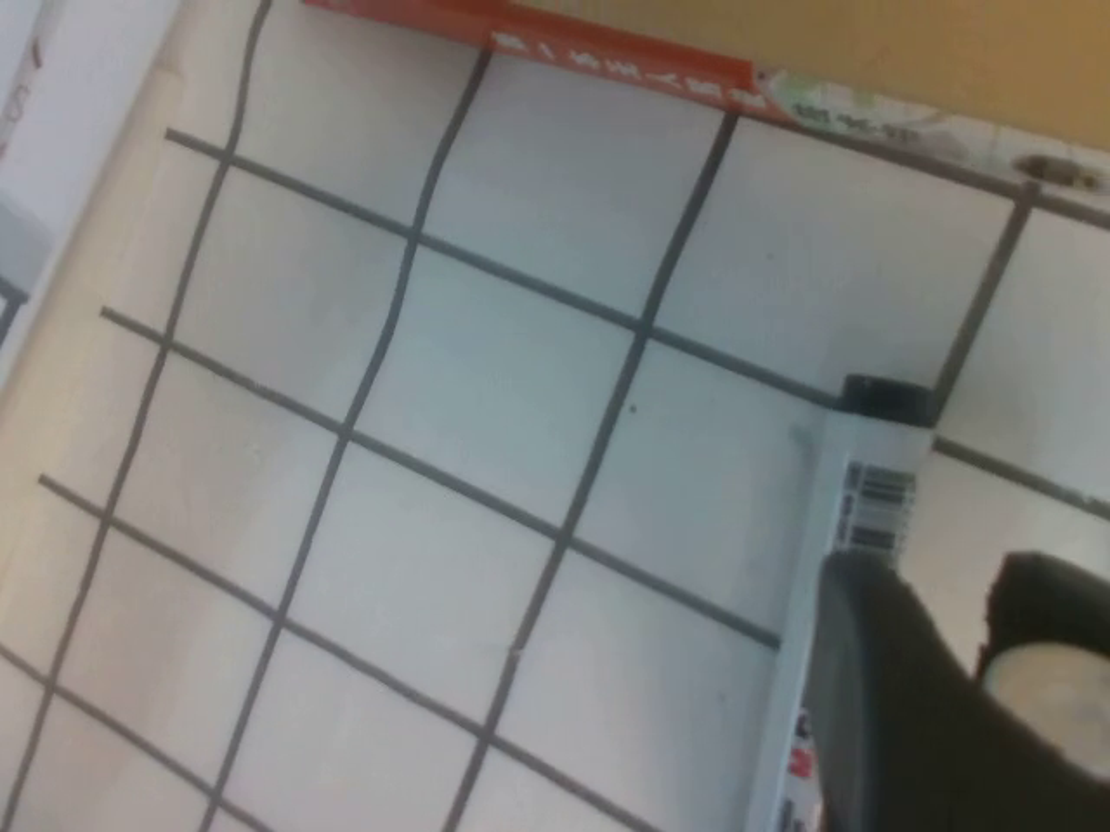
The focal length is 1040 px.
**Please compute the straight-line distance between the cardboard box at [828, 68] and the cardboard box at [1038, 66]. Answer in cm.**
2.7 centimetres.

